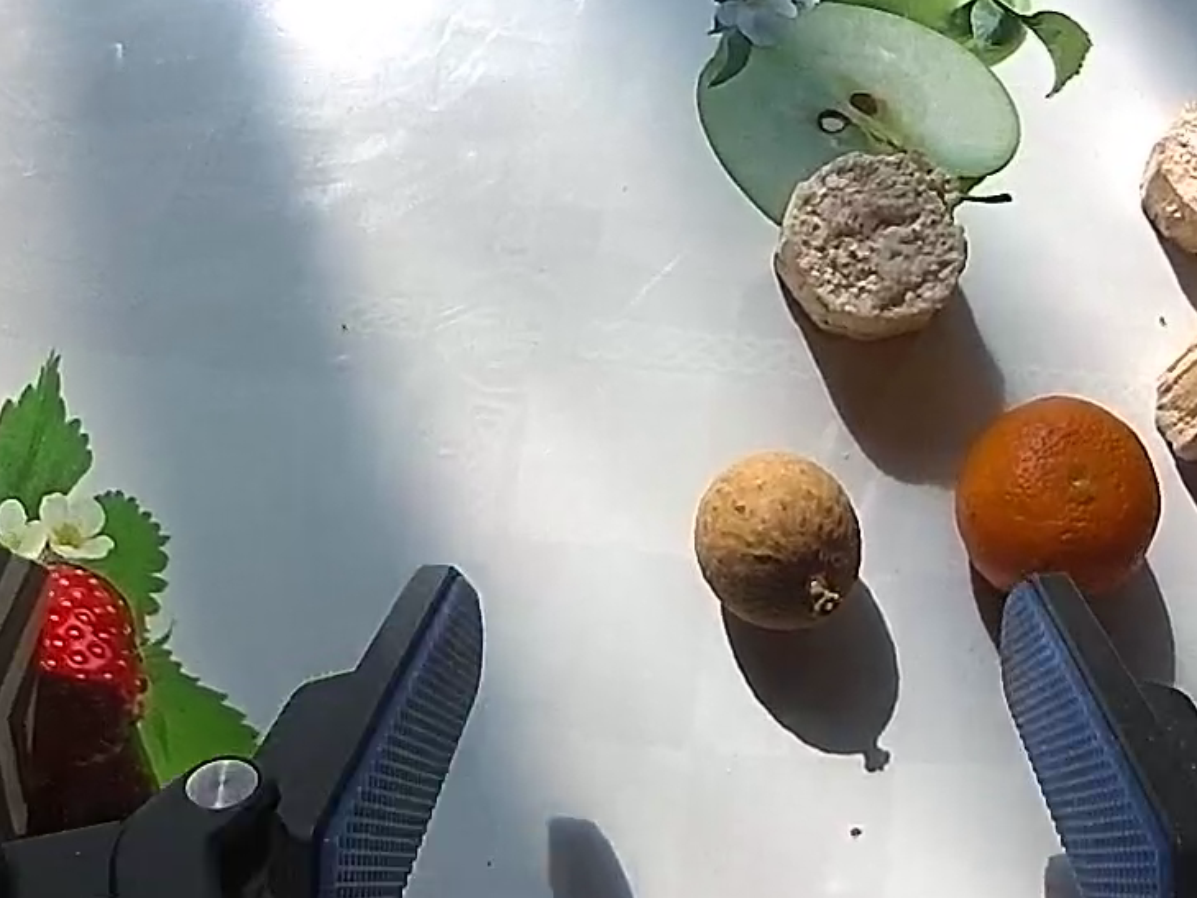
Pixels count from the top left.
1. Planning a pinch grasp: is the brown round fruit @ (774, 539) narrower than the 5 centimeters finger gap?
yes
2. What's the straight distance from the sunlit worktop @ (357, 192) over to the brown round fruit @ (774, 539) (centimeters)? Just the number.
9.6
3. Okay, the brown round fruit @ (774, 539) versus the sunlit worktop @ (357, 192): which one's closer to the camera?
brown round fruit
